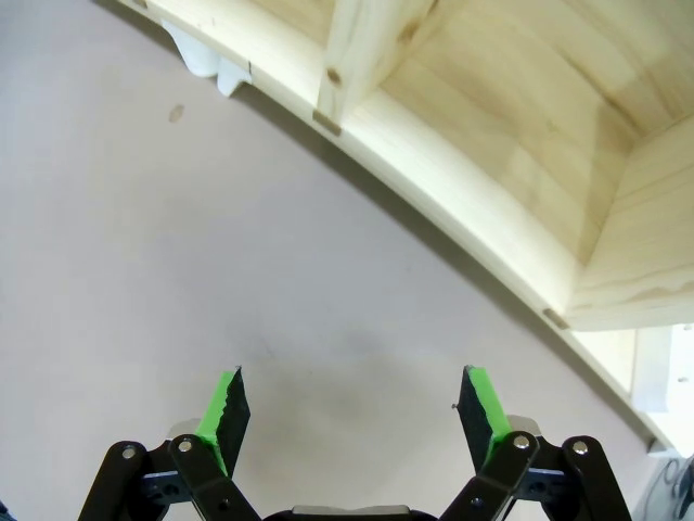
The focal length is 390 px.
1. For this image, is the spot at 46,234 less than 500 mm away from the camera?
Yes.
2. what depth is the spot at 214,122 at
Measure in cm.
~27.7 cm.
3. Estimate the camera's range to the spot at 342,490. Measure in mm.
~251 mm.
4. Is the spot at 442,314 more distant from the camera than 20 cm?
Yes.
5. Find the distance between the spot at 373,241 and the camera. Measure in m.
~0.283 m.
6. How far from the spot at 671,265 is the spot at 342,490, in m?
~0.253 m.
